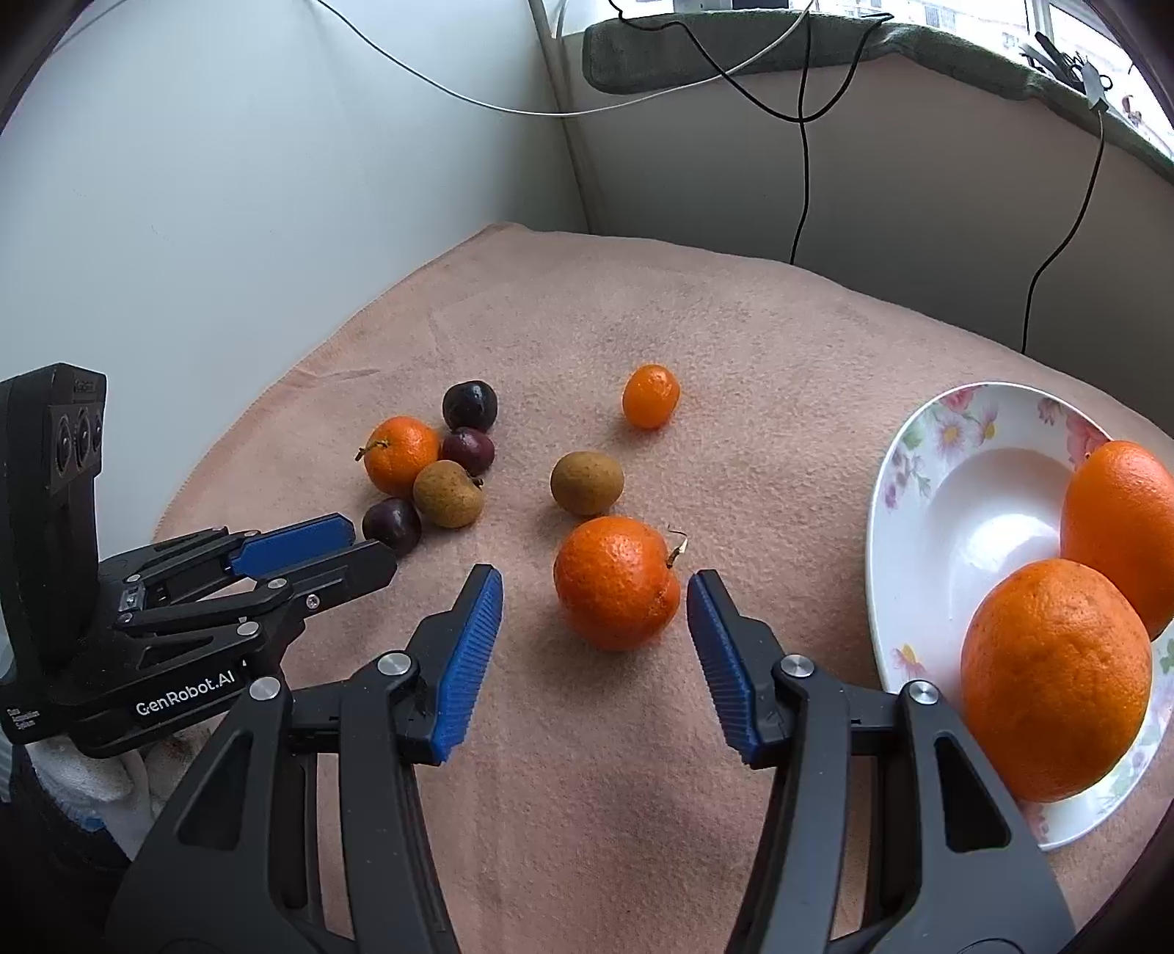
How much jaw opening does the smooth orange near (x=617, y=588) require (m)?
0.034m
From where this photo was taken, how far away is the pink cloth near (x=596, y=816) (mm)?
103mm
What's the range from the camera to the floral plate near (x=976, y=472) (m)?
0.129m
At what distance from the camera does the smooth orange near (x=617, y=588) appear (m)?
0.120m
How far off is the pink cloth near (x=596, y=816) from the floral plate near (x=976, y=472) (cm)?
18.2cm
